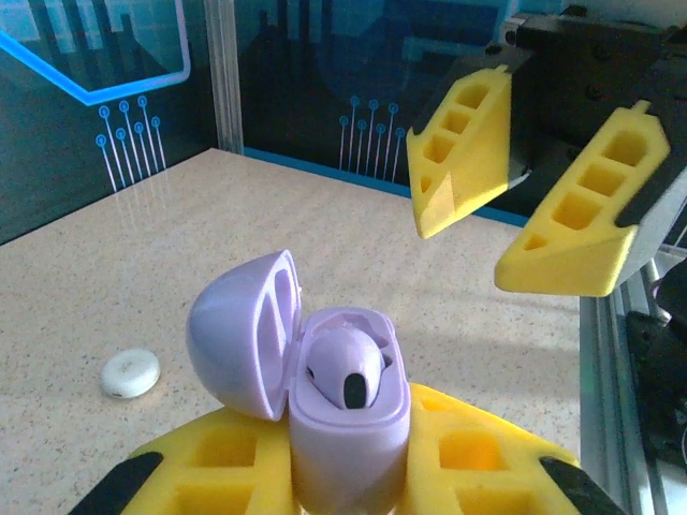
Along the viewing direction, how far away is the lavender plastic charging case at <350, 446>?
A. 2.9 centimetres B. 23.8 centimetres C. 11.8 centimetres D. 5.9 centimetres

D

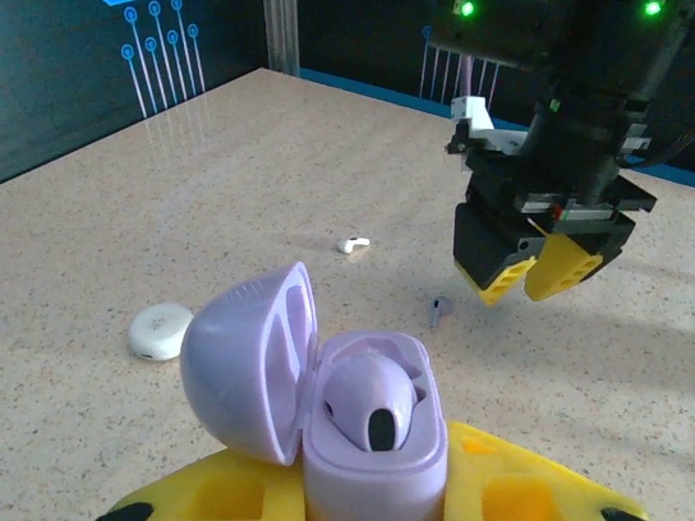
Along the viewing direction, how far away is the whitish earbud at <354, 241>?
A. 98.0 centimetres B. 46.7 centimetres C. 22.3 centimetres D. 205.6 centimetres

B

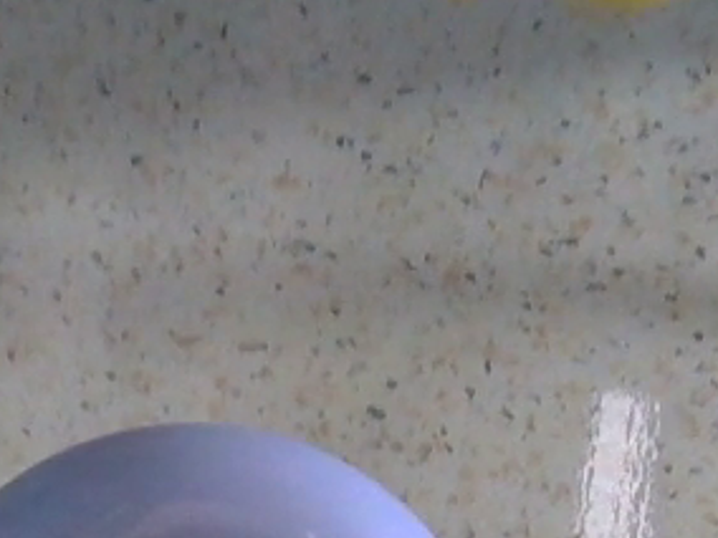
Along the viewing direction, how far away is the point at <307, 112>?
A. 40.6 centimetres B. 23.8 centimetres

B

